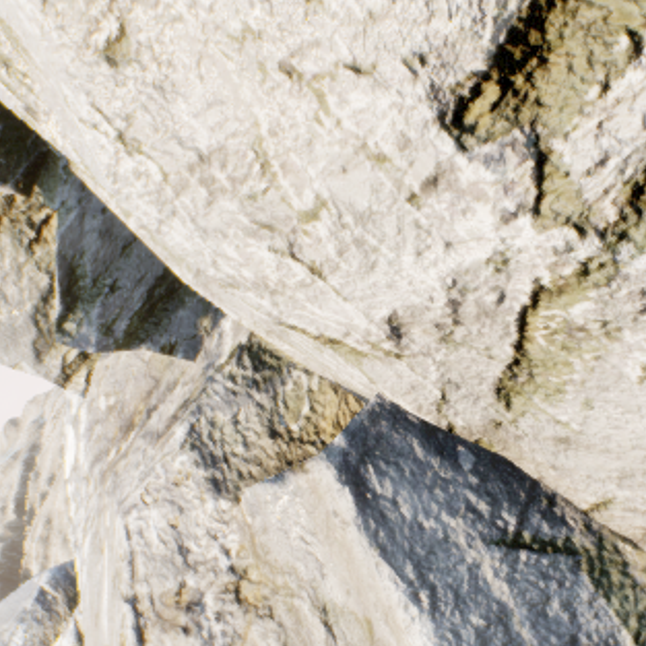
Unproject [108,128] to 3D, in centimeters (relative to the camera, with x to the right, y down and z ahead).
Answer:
(-153, -140, 572)

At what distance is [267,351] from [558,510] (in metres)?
4.23

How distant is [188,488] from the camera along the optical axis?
9.09 meters

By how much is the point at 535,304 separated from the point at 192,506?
641 cm

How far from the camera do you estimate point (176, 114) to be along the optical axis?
516cm

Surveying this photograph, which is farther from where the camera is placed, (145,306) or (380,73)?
(145,306)

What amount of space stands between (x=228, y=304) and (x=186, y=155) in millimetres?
2868

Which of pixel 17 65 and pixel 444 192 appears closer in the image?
pixel 444 192

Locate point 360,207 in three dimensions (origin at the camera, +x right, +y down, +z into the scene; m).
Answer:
(0.27, -0.69, 4.34)

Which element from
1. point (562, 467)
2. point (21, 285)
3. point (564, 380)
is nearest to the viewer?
point (564, 380)

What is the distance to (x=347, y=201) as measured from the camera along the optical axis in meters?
4.41

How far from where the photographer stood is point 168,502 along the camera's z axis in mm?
9300

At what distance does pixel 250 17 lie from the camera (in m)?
4.03

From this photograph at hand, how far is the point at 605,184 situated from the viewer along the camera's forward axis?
296cm

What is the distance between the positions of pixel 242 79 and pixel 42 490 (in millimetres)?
34280

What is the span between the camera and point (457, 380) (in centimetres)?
547

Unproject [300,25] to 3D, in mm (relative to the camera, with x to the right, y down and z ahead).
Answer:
(-65, -1473, 3735)

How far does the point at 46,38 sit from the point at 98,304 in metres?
4.71

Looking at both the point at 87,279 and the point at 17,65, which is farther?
the point at 87,279

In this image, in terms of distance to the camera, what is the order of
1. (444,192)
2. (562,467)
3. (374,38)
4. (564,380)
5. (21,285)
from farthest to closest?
(21,285) → (562,467) → (564,380) → (444,192) → (374,38)

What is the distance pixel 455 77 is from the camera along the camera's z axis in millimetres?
3204

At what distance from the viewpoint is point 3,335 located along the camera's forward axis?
12.7m

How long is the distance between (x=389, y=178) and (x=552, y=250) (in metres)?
1.05
